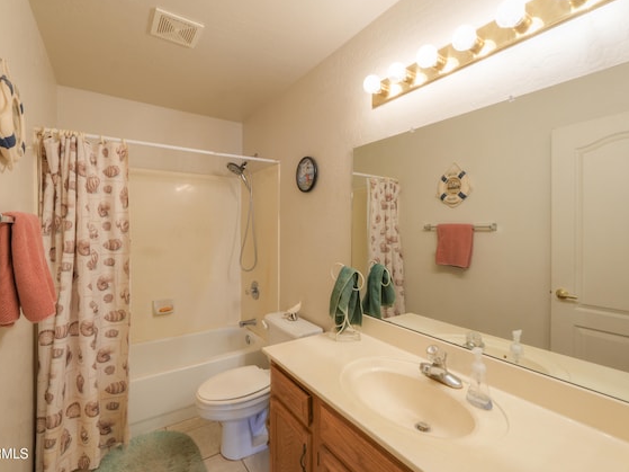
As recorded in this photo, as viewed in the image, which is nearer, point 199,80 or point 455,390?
point 455,390

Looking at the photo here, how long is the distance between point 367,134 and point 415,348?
3.54 feet

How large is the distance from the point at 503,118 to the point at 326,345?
120cm

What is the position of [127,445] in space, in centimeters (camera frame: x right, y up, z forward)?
(-115, -129, 180)

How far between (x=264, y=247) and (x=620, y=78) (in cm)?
220

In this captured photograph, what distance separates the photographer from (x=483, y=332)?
1.14 m

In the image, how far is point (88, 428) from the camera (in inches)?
62.7

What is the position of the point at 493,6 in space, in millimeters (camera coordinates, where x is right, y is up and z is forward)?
(655, 843, 1094)

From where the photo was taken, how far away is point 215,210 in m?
2.80

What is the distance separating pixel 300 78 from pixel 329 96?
1.26ft

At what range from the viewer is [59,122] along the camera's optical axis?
212 cm

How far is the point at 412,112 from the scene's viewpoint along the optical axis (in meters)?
1.38

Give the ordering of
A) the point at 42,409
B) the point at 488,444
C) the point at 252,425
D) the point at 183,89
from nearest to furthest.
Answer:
the point at 488,444 < the point at 42,409 < the point at 252,425 < the point at 183,89

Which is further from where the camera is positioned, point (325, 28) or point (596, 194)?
point (325, 28)

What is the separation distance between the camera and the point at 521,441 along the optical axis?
0.81 meters

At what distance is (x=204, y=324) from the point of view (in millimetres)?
2728

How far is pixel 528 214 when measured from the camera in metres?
1.01

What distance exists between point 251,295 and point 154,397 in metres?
1.05

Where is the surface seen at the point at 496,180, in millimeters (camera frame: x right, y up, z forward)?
(665, 202, 1092)

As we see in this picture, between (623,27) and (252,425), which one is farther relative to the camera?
(252,425)

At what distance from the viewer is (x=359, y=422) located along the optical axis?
0.88 meters

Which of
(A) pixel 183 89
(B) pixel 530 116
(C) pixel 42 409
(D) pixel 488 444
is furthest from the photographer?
(A) pixel 183 89

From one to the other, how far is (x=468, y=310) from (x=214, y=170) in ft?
7.92
